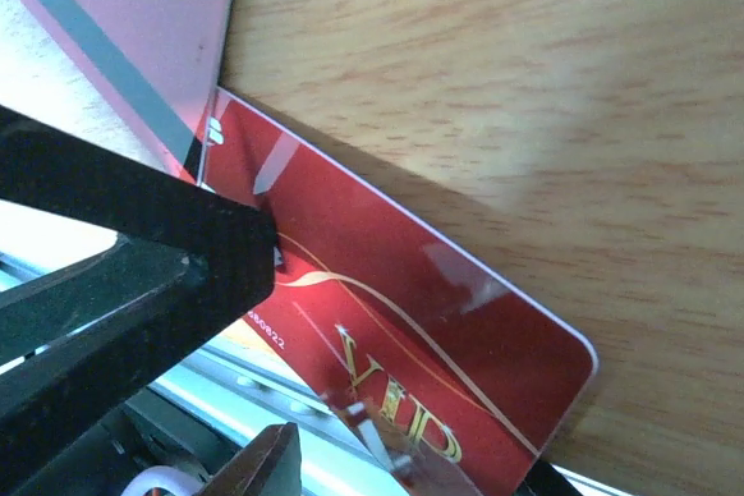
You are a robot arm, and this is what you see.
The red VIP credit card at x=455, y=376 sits three centimetres from the gripper's fingertips.
